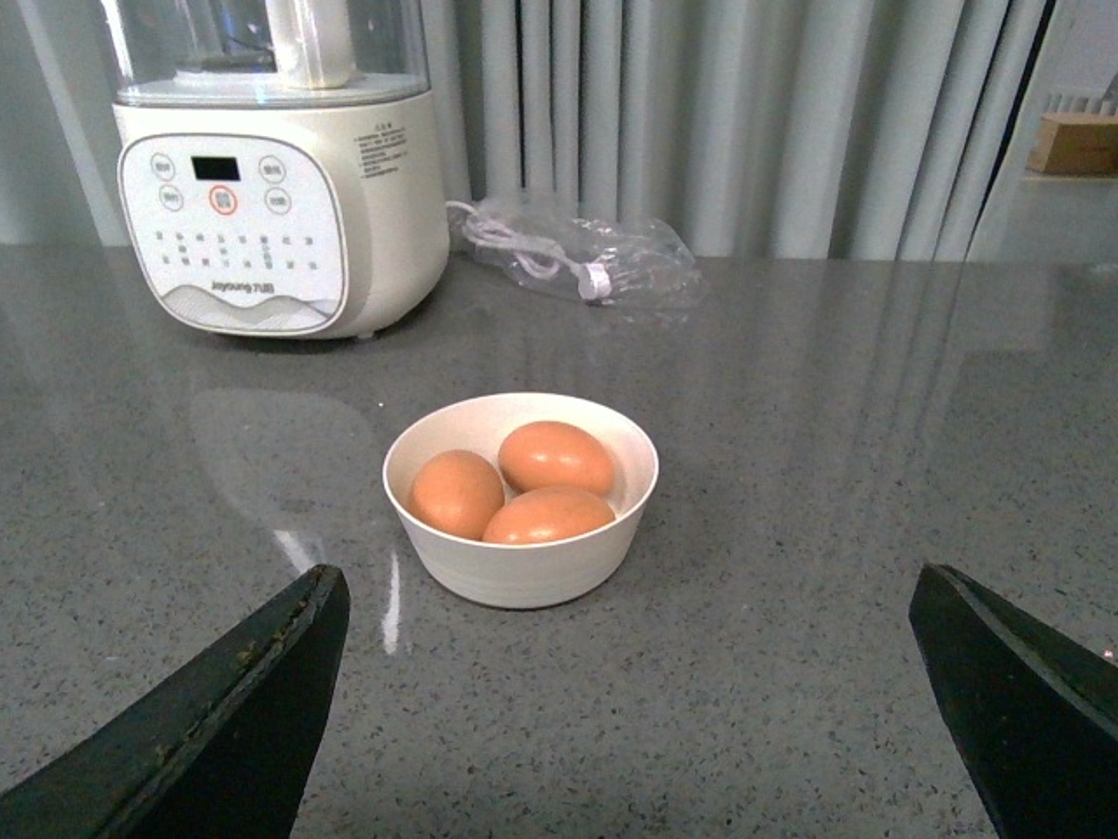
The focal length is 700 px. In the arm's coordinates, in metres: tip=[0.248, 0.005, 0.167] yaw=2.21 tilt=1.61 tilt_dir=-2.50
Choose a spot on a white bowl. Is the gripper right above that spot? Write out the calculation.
White bowl: pixel (495, 575)
Spot straight below the gripper: below the image
Gap right in the image ≈ -0.036 m
Gap up in the image ≈ 0.131 m
Image right, in the arm's axes = (cos(yaw), sin(yaw)) = (cos(2.21), sin(2.21)) = (-0.597, 0.803)
Image up, in the arm's axes = (-sin(yaw), cos(yaw)) = (-0.803, -0.597)
Move = gap right × image right + gap up × image up = -0.036 × (-0.597, 0.803) + 0.131 × (-0.803, -0.597) = (-0.084, -0.107) m
Target = tip + move = (0.248, 0.005) + (-0.084, -0.107) = (0.164, -0.102) m
Length of the move = √((-0.084)² + (-0.107)²) = 0.136 m
Lined up (within 0.02 m)? 0.136 ≥ 0.02, so no
